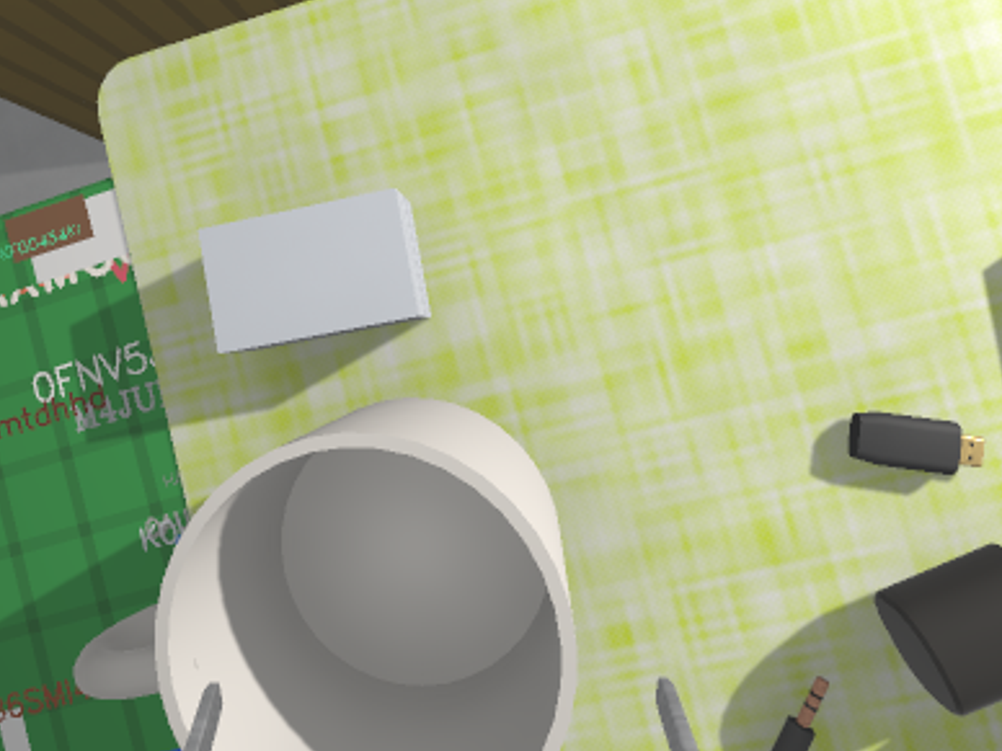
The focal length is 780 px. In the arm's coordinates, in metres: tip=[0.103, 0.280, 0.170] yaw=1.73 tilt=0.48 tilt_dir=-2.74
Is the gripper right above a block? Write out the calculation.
Block: pixel (313, 272)
Spot straight below the gripper: (476, 537)
Gap right in the image: about -0.041 m
Gap up in the image: about 0.078 m
Image right, in the arm's axes = (cos(yaw), sin(yaw)) = (cos(1.73), sin(1.73)) = (-0.159, 0.987)
Image up, in the arm's axes = (-sin(yaw), cos(yaw)) = (-0.987, -0.159)
Move = gap right * image right + gap up * image up = -0.041 * (-0.159, 0.987) + 0.078 * (-0.987, -0.159) = (-0.070, -0.053) m
New position = tip + move = (0.103, 0.280) + (-0.070, -0.053) = (0.033, 0.227) m
Length of the move = sqrt((-0.070)^2 + (-0.053)^2) = 0.088 m
Lined up (within 0.02 m)? 0.088 >= 0.02, so no
